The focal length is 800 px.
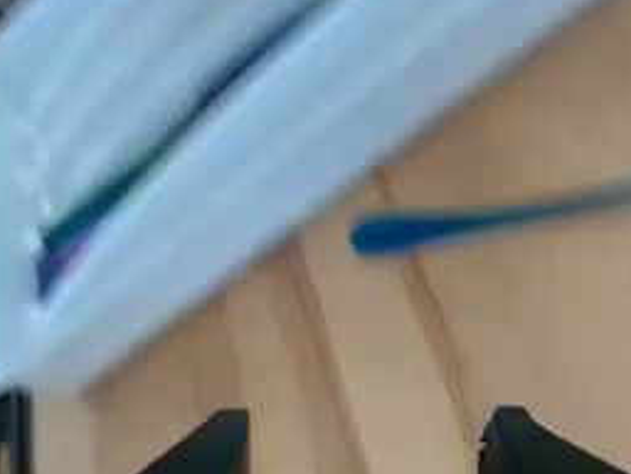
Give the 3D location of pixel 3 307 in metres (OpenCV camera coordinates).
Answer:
(-0.164, 0.037, 0.412)

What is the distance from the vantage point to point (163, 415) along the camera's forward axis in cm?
36.1

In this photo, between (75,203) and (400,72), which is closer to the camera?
(400,72)

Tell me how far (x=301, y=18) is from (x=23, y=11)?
24.5cm

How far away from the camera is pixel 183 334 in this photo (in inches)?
14.94

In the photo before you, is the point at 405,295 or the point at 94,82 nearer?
the point at 405,295

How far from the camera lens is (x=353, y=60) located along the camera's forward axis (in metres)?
0.361

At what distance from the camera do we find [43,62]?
550mm

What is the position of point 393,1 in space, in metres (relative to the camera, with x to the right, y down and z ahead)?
(0.032, -0.099, 0.348)

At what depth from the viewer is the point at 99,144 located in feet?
1.574

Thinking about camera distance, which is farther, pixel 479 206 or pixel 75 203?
pixel 75 203

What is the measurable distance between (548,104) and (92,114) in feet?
0.915

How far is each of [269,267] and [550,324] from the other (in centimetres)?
13.8

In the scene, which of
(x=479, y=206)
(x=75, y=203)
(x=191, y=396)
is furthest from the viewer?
(x=75, y=203)

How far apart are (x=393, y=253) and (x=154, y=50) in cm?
21.2

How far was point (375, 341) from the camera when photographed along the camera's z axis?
1.020 ft

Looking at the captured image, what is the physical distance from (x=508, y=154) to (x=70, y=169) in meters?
0.285

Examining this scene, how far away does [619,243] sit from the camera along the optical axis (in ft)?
0.889

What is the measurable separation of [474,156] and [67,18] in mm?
331

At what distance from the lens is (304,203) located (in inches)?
13.91

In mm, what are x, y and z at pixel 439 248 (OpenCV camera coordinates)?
(48, 5, 314)

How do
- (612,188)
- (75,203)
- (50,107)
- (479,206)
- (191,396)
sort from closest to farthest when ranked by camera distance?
(612,188) < (479,206) < (191,396) < (75,203) < (50,107)

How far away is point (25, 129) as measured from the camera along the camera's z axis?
1.772ft
